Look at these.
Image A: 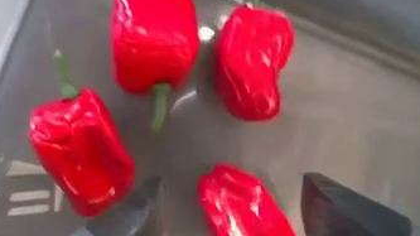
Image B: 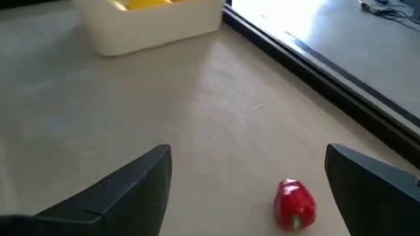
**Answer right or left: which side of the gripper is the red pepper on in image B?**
right

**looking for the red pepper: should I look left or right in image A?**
left

